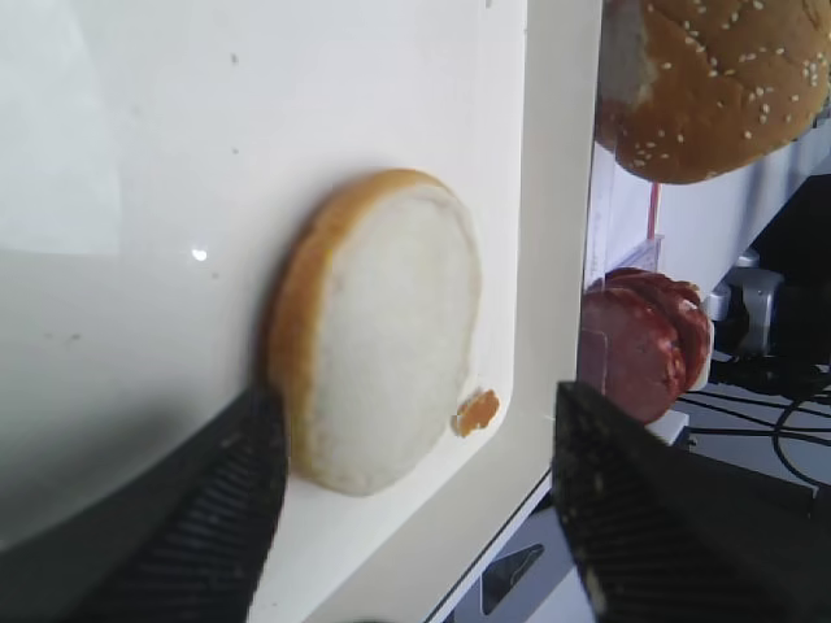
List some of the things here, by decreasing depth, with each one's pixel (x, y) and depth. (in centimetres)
red salami slice: [691, 323], 26.8 cm
red salami slice: [634, 356], 26.2 cm
orange crumb piece: [479, 409], 24.0 cm
sesame burger bun: [691, 91], 22.1 cm
white bread bun half: [375, 310], 15.8 cm
white tray: [162, 160], 11.8 cm

